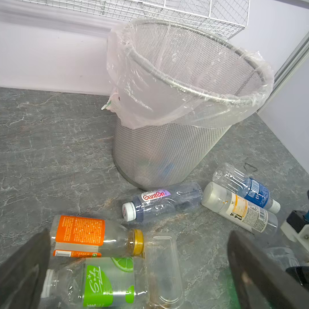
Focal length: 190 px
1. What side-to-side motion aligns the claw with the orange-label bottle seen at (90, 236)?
Left: 0.068 m.
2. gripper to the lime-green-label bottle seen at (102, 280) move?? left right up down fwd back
Left: 0.044 m, down: 0.217 m, forward: 0.102 m.
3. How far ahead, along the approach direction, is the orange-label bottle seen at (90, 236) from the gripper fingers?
0.152 m.
